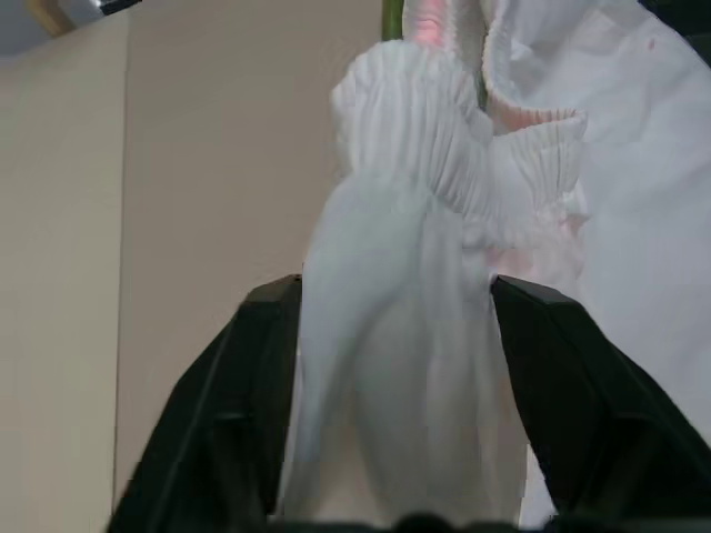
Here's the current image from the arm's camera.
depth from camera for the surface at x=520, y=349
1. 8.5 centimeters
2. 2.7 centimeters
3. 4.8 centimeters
1
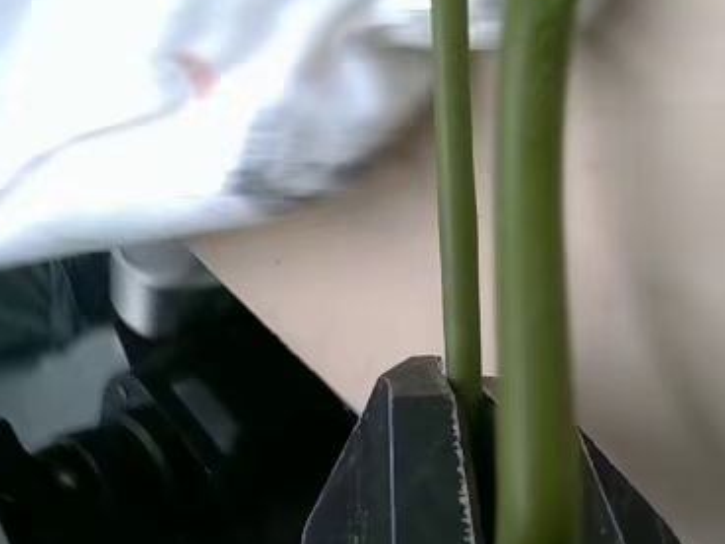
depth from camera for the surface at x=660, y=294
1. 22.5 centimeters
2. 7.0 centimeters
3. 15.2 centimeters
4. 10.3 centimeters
4
